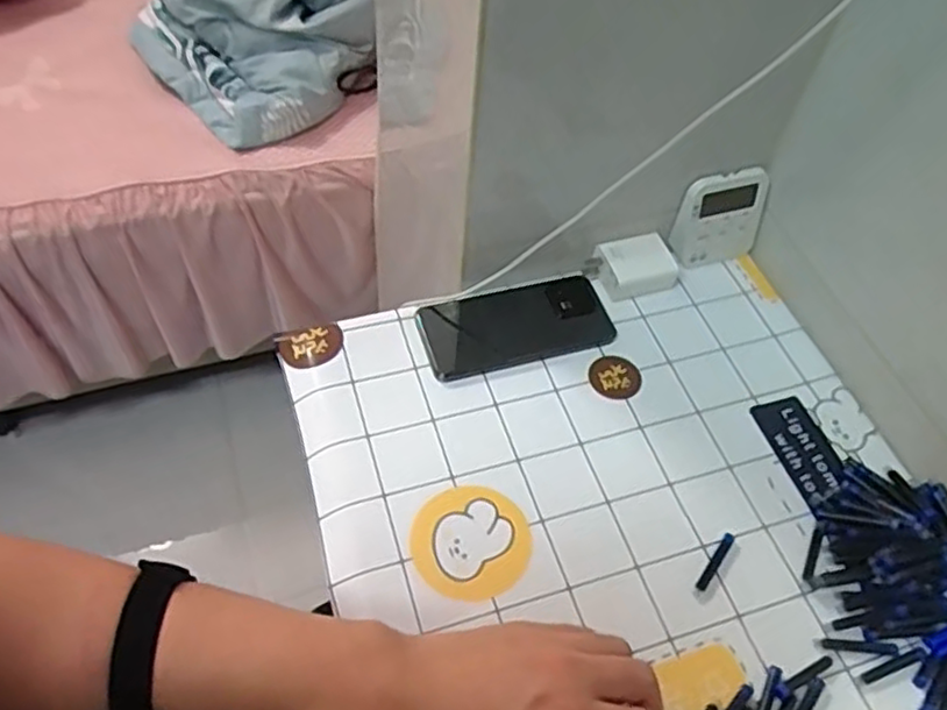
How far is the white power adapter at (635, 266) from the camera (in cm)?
63.2
